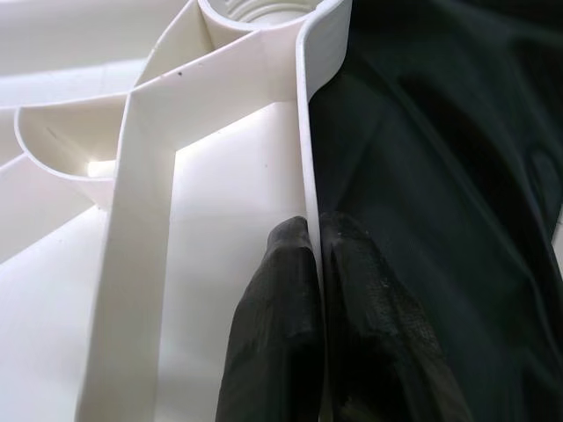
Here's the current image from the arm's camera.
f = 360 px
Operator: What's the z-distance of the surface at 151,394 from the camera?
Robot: 11.7 centimetres
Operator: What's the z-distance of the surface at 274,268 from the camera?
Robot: 6.8 centimetres
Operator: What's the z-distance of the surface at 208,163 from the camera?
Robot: 15.2 centimetres
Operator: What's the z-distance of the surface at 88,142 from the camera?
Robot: 14.2 centimetres
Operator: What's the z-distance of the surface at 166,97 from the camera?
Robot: 13.8 centimetres
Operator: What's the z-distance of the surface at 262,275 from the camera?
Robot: 6.9 centimetres
